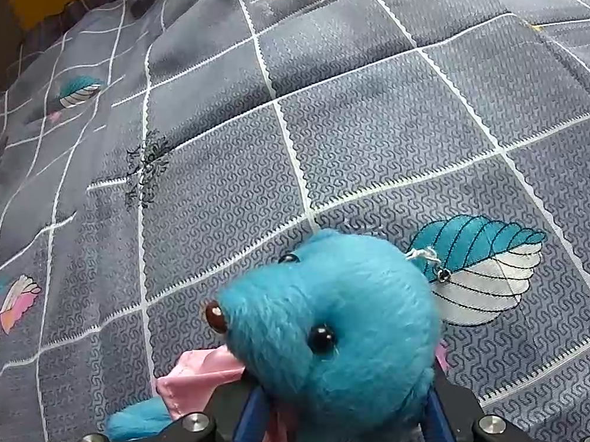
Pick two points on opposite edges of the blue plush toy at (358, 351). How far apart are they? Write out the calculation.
True size ~ 5.4 cm
Opposite edges: (270, 396), (437, 311)
Size in pixels = sqrt((437 - 270)**2 + (396 - 311)**2) = 187 px
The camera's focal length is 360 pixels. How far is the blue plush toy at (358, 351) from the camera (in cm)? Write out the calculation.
Depth = focal length * true size / size in pixels = 360 * 5.4 / 187 = 10.4 cm
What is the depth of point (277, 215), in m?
0.180
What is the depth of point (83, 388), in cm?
15.8
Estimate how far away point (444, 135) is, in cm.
18.2
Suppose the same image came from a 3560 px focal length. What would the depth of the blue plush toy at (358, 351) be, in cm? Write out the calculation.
Depth = focal length * true size / size in pixels = 3560 * 5.4 / 187 = 102.8 cm
